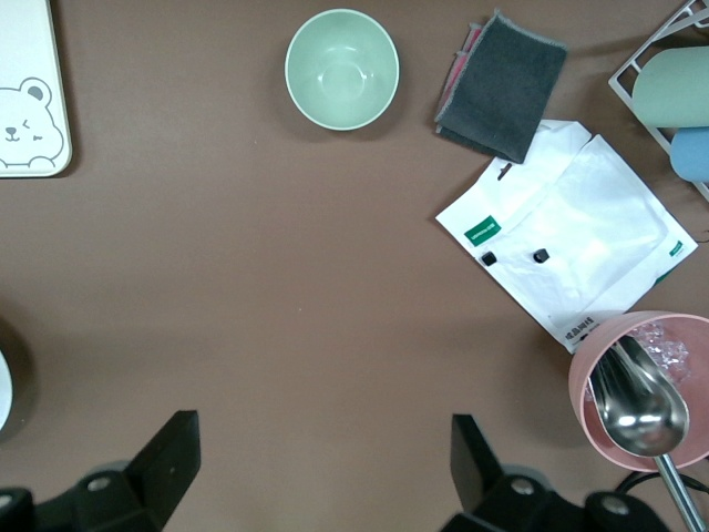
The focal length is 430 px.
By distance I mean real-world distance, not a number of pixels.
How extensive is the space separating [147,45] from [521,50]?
1.382 feet

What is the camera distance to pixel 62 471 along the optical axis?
0.588 meters

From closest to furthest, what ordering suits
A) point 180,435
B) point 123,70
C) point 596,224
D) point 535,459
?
point 180,435, point 123,70, point 596,224, point 535,459

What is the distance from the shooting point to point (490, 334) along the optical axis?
1.843 ft

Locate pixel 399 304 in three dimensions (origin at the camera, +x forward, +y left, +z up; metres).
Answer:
(0.551, -0.054, -0.047)

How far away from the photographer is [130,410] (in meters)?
0.572

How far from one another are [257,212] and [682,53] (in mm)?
494

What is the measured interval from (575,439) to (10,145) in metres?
0.813

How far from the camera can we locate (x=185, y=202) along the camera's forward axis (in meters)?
0.518

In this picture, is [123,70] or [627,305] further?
[627,305]

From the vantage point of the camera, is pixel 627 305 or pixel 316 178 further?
pixel 627 305

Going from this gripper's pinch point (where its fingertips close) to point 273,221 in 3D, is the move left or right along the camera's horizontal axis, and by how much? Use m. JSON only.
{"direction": "left", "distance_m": 0.092}

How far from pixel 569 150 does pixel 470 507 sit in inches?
19.52

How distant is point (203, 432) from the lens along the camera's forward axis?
22.88 inches

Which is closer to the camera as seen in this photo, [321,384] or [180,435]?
[180,435]

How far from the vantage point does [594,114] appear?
1.665 feet

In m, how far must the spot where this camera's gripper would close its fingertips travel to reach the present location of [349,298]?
0.384

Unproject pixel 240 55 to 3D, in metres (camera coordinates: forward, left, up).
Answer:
(0.486, 0.133, 0.242)

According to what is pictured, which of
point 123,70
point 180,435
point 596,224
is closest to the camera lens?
point 180,435

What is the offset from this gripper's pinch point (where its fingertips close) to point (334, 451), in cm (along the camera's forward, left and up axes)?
(42.8, 2.2, -19.5)

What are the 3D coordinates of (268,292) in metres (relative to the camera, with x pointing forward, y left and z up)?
(0.543, 0.112, -0.031)

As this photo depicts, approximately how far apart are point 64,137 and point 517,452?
0.708m

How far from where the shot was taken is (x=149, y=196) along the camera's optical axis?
51.6 cm

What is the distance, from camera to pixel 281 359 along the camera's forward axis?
1.845ft

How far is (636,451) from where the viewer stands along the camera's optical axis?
0.497 metres

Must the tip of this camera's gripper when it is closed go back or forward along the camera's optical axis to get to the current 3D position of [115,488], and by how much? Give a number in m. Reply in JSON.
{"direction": "back", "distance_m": 0.059}

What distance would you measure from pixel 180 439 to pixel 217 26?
48.6 centimetres
